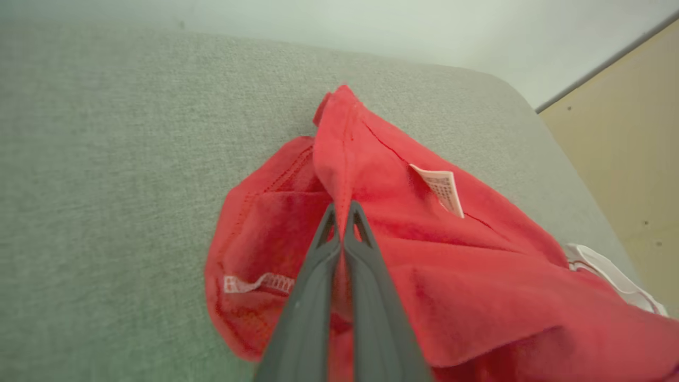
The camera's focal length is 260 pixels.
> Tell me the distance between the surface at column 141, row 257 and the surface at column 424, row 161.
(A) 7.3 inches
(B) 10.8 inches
A
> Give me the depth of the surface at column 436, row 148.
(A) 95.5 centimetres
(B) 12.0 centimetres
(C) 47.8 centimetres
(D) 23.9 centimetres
D
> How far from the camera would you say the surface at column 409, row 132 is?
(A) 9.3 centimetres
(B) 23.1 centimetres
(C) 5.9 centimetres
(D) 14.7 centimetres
B
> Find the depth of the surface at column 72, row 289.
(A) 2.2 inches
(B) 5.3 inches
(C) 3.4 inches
C
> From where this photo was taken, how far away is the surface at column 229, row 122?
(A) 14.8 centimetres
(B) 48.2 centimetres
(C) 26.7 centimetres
A
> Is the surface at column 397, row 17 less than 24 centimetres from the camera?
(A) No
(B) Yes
A
